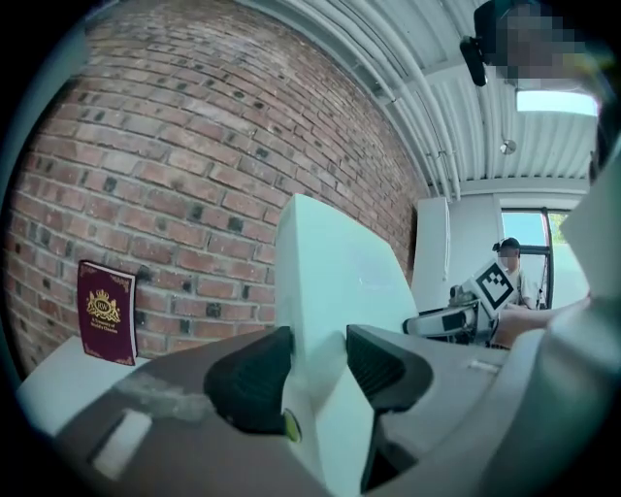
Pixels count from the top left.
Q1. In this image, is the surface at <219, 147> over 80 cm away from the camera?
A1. Nope.

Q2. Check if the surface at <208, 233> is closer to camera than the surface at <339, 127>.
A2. Yep.

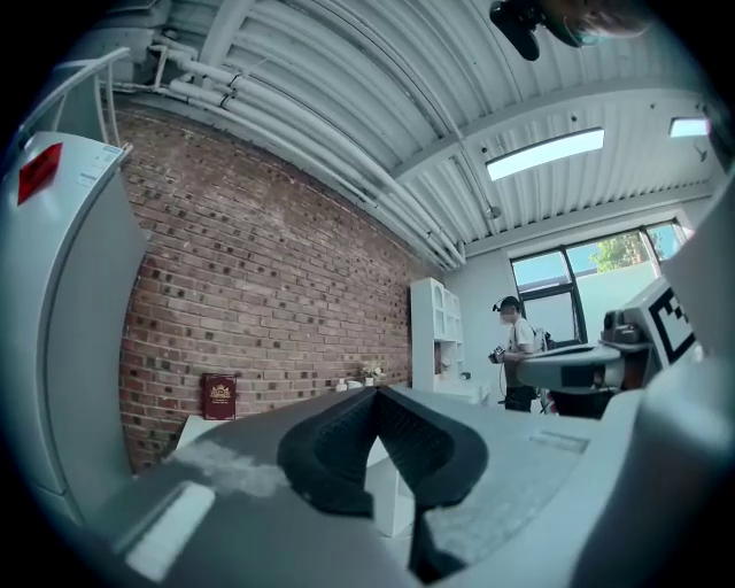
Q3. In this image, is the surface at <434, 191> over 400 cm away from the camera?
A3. Nope.

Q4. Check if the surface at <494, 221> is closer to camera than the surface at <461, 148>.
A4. Nope.

